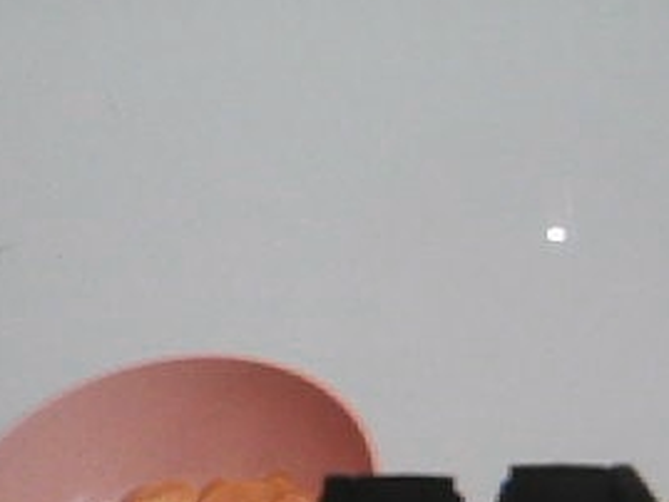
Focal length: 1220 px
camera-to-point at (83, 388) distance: 43.7 centimeters
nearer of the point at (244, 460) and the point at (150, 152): the point at (244, 460)
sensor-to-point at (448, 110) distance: 67.6 centimeters
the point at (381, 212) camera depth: 60.4 centimeters
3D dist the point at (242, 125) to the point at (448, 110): 11.4 centimeters
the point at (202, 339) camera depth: 53.9 centimeters
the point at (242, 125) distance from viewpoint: 67.9 centimeters
